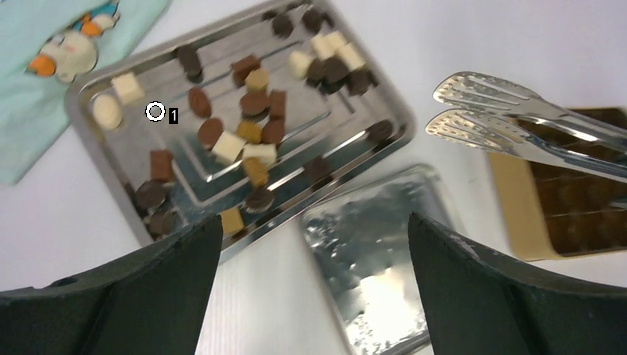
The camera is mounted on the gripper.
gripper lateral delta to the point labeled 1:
left 18.3 cm
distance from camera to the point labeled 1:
36.3 cm
